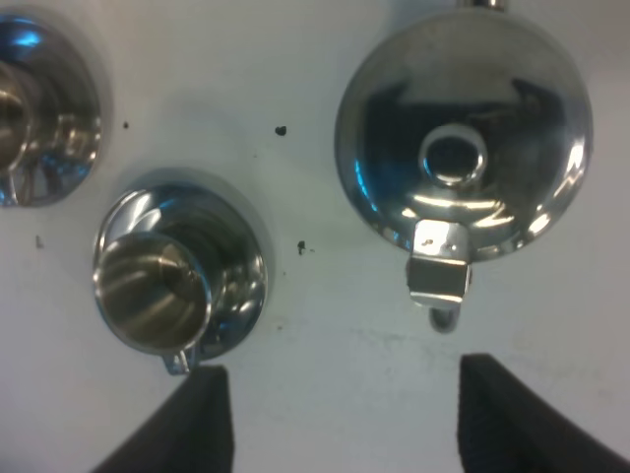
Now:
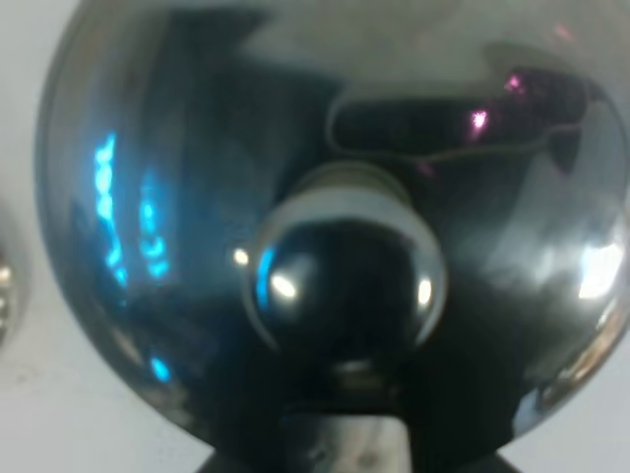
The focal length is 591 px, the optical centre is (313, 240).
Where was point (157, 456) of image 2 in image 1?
[386, 384]
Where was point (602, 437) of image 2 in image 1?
out of view
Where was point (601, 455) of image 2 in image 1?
out of view
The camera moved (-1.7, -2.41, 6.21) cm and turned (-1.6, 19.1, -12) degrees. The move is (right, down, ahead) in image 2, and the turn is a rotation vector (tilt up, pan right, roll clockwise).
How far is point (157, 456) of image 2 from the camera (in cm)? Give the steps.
Match in image 1: (386, 384)
Lens distortion: small
Corrected for the turn = (386, 384) rotated by (1.6, -19.1, 12) degrees = (158, 361)
Shift in y = 361 − 456 = -95 px
Pixels from centre = 361 − 240 = 121 px
Depth = (focal length × move down − pixels from centre × move ahead) ÷ shift = (591 × (-2.41) − 121 × 6.21) ÷ (-95) = (-1424.31 − 751.41) ÷ (-95) = -2175.72 ÷ (-95) = 22.9 cm
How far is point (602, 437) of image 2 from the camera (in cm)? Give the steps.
Match in image 1: out of view, so can't triangulate
Depth by eye ≈ 23.3 cm
